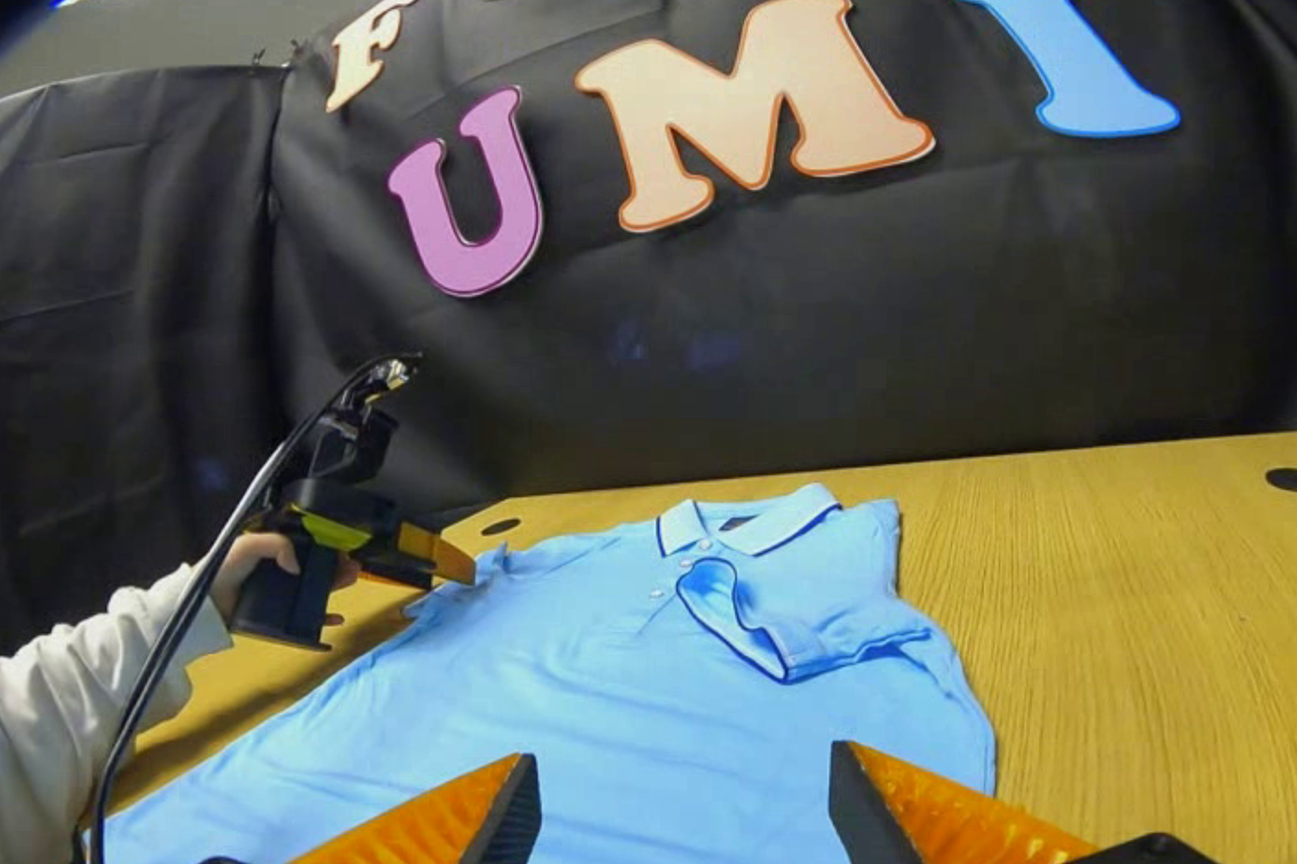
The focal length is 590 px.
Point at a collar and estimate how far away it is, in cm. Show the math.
Location: (791, 513)
Edges: (659, 536), (823, 514)
Span in pixels = sqrt((823 - 659)^2 + (536 - 514)^2) = 165 px
Actual span: about 14.5 cm
Distance from the camera = focal length * actual span / span in pixels = 590 * 14.5 / 165 = 51.8 cm
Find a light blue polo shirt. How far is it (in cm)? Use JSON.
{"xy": [658, 651], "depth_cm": 33.6}
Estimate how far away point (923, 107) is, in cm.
42.3
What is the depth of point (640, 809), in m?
0.214
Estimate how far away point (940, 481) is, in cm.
51.4
